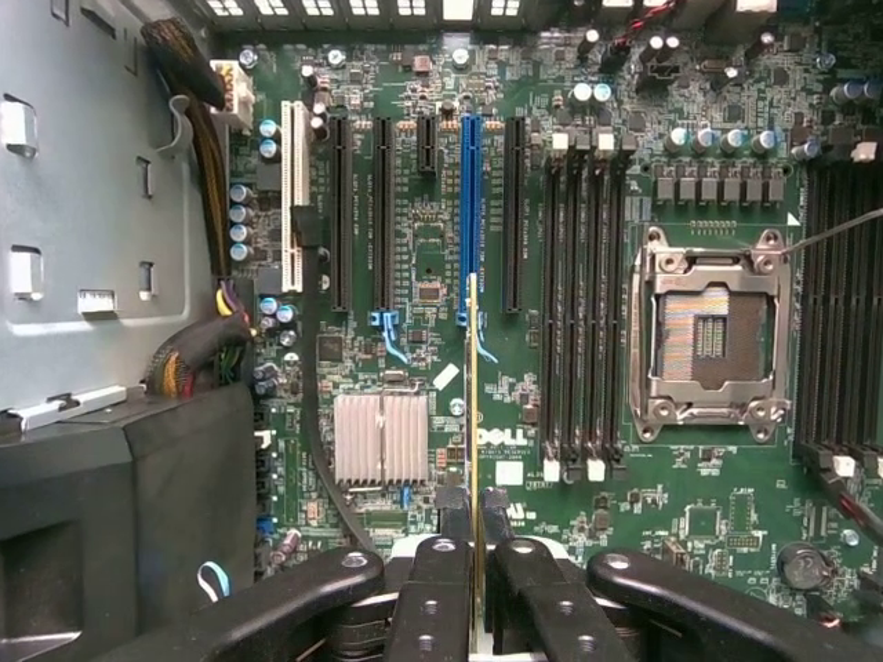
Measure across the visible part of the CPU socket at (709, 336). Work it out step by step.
Actual size: about 8.4 cm
Edge pixels: (709, 423), (711, 248)
Apparent size = sqrt((711 - 709)^2 + (423 - 248)^2) = 175 px
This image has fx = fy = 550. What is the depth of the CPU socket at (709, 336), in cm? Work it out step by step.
Distance from the camera = focal length * actual size / apparent size = 550 * 8.4 / 175 = 26.4 cm
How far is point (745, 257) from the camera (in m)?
0.257
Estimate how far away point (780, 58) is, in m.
0.254
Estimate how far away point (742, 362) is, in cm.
26.0
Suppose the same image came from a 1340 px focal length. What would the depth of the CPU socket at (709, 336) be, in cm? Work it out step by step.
Distance from the camera = focal length * actual size / apparent size = 1340 * 8.4 / 175 = 64.3 cm
